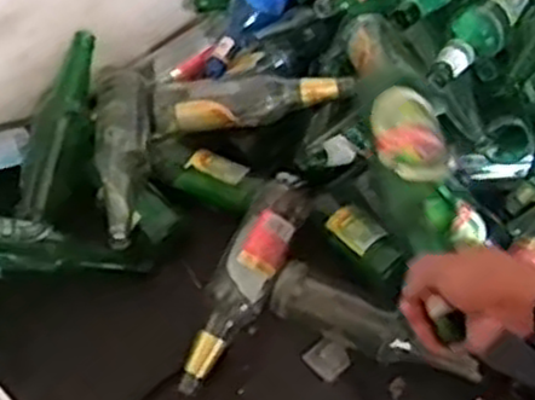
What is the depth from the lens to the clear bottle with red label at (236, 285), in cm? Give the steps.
Edges: (295, 180), (187, 394)
Actual size parallel to the image plane ≈ 28.3 cm
Apparent size = √((295 - 187)² + (394 - 180)²) = 240 px
Focal length ≈ 890 px
Distance from the camera = focal length × actual size / apparent size = 890 × 28.3 / 240 = 104.9 cm
